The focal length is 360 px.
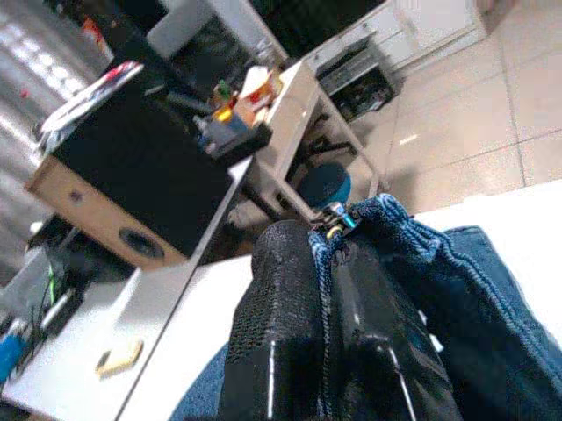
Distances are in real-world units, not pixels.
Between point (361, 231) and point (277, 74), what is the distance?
121.0 cm

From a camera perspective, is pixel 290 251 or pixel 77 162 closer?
pixel 290 251

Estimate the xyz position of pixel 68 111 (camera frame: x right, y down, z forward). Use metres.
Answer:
(-0.425, -0.201, 0.703)

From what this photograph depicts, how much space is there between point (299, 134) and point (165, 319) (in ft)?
2.331

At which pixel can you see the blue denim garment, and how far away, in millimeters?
(421, 264), 84 millimeters

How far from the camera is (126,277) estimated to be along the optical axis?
3.114 feet

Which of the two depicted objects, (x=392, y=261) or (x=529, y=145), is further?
(x=529, y=145)

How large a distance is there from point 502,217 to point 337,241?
0.375m

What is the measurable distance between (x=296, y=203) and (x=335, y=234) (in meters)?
0.993

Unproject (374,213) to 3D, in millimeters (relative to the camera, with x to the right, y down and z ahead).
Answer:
(21, 0, 82)

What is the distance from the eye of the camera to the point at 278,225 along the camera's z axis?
8.4cm

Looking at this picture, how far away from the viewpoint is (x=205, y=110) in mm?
1025

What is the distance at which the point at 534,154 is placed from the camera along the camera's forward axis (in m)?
1.171

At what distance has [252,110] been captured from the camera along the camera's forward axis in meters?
1.143

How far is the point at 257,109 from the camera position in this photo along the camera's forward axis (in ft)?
3.752

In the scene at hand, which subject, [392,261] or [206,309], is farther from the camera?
[206,309]

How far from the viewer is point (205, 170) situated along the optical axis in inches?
34.34

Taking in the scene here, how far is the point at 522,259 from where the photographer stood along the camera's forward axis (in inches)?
13.24
